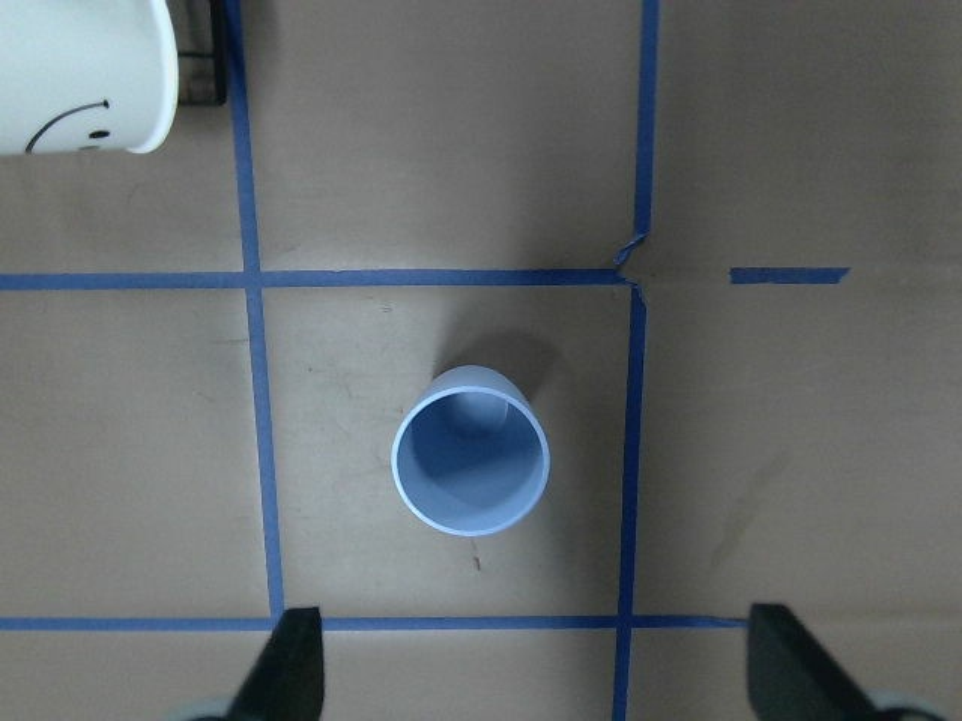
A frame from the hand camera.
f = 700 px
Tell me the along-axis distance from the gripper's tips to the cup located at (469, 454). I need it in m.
0.273 m
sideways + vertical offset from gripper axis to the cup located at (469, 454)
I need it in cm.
Left: 2.2 cm and down: 2.9 cm
